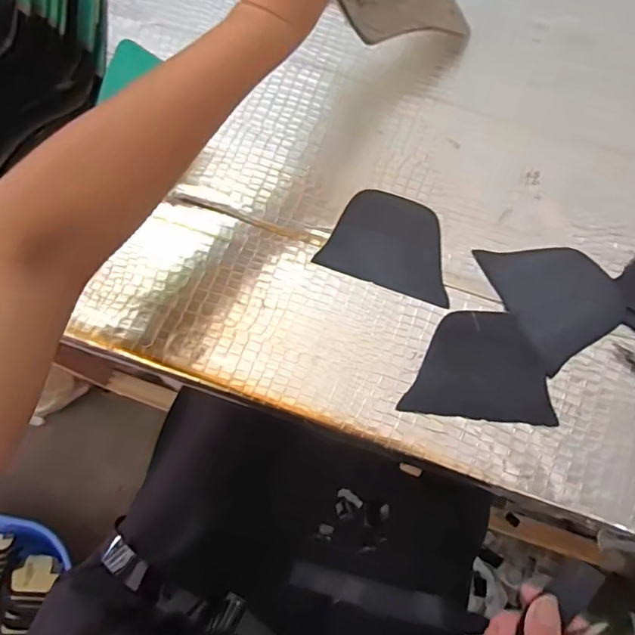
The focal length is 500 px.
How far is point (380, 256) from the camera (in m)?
0.438
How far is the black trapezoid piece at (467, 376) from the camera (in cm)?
40.1
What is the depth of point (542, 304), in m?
0.414
